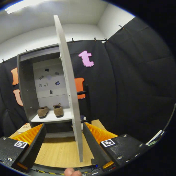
### Distance of the grey shoe cabinet at (27, 85) from the lens? In centimetres, please.
The camera is 50.1 cm from the grey shoe cabinet at (27, 85).

### Distance of the cardboard box at (25, 127) from the lens? In centimetres, please.
About 55.0 cm from the camera.

### How far away does the surface at (63, 109) sit from the point where this was shot? In centimetres, please.
The depth is 71.0 cm.

### How far does the surface at (17, 127) lie from the point of view of this shot? In centimetres, please.
Approximately 73.0 cm.

### Would the surface at (40, 93) be farther from the viewpoint than the surface at (106, 104)?
no

